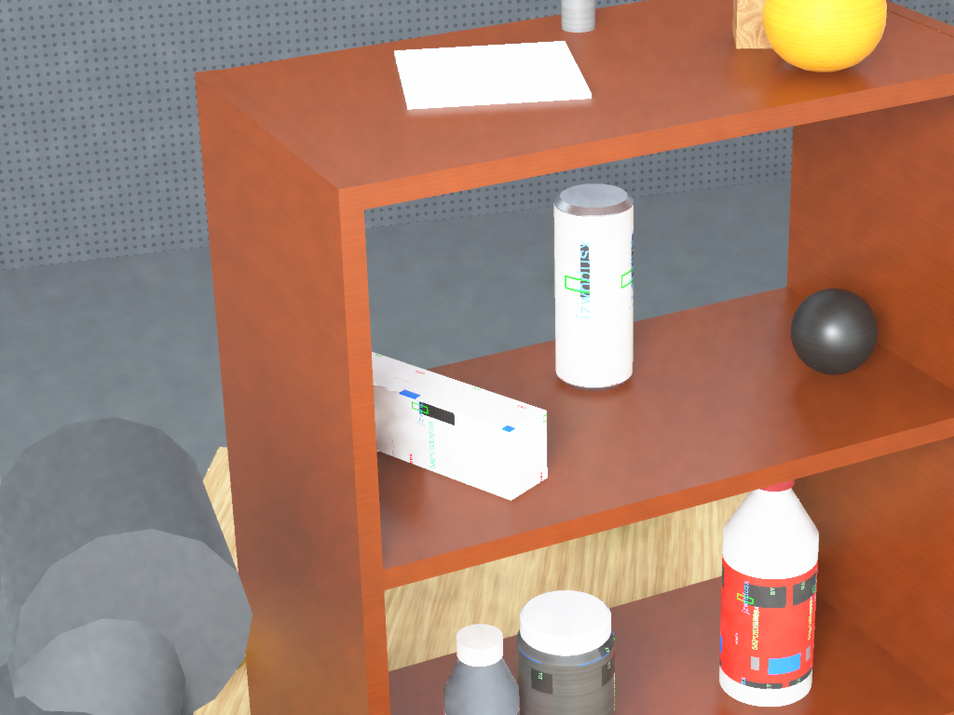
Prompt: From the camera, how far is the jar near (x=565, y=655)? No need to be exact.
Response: approx. 1.4 m

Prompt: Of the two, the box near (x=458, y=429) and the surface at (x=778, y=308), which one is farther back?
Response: the surface at (x=778, y=308)

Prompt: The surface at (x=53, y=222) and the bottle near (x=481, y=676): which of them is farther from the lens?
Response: the surface at (x=53, y=222)

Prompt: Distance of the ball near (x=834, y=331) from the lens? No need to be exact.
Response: approx. 1.4 m

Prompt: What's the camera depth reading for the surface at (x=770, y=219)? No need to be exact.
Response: approx. 4.4 m

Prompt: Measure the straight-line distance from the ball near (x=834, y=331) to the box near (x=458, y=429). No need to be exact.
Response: approx. 0.3 m

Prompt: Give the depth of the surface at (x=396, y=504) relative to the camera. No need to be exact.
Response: approx. 1.3 m

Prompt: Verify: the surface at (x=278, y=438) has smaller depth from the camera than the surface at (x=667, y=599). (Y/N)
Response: Y

